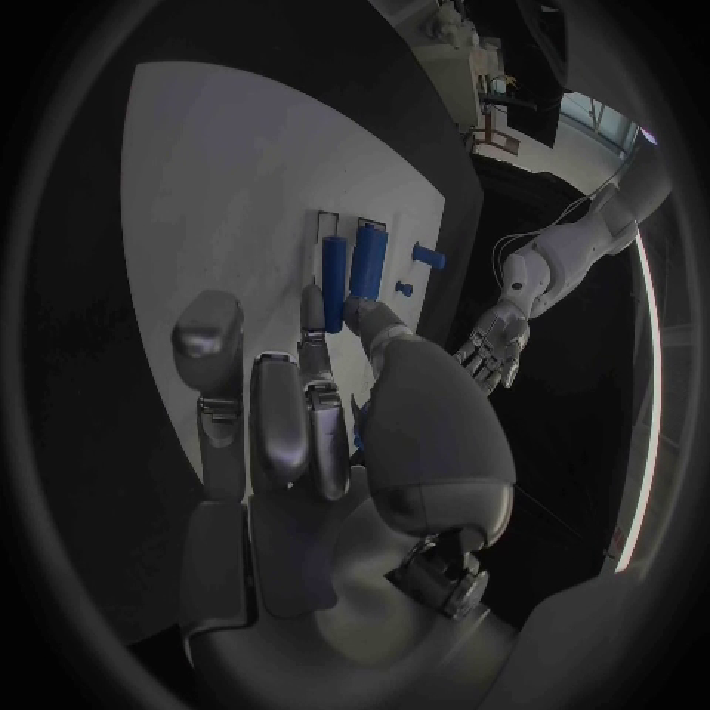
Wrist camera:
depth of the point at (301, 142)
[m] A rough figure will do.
0.10 m
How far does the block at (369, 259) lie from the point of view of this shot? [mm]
155 mm
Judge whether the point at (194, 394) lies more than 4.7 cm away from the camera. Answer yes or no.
yes
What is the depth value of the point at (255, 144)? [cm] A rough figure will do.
8 cm
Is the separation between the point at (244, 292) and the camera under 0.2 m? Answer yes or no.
yes
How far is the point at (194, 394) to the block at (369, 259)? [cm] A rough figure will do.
15 cm
